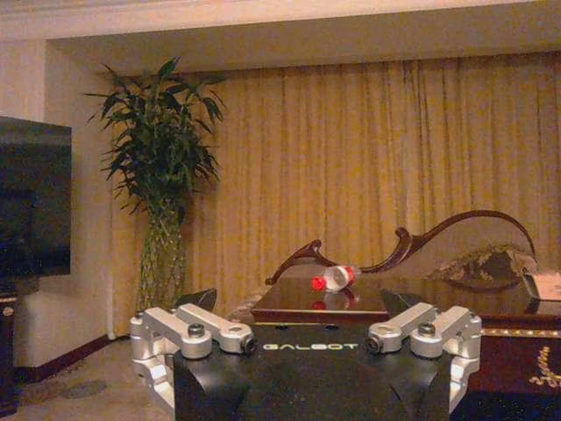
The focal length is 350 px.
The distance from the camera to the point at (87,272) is 8.9 feet.
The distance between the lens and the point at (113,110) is 9.0 feet.
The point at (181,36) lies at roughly 7.5 feet from the camera.
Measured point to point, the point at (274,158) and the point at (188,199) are 2.6 feet apart.
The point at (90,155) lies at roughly 9.0 feet from the camera.
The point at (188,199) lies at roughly 9.2 feet from the camera.
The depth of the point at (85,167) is 8.8 feet.
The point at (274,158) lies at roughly 9.4 feet from the camera.
